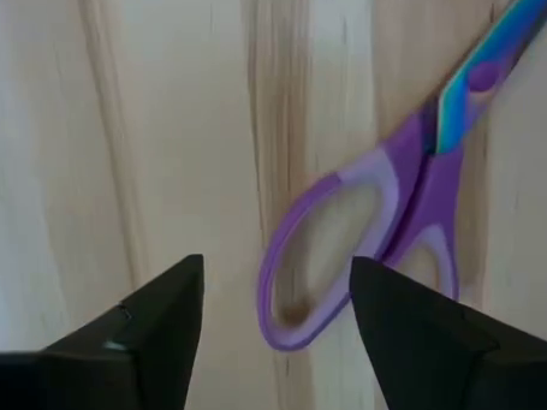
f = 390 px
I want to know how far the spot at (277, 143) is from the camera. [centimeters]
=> That's 14.7 cm.
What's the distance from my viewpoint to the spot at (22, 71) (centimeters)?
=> It's roughly 13.6 cm from the lens.
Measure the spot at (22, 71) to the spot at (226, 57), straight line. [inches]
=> Best guess: 3.0 in.
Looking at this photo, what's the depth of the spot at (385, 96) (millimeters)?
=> About 144 mm.
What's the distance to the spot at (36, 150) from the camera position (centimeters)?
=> Close to 14.4 cm.
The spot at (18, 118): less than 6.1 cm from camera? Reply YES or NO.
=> NO
